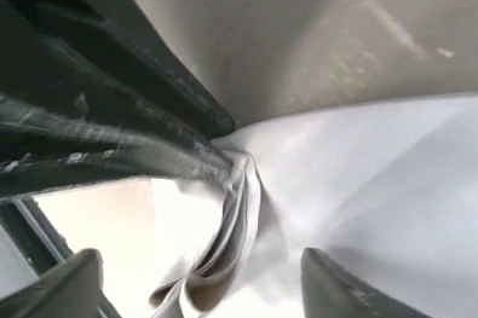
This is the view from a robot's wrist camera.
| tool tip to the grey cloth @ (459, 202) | 7.6 cm |
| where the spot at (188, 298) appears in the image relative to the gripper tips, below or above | below |
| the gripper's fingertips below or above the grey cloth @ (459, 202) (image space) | below |
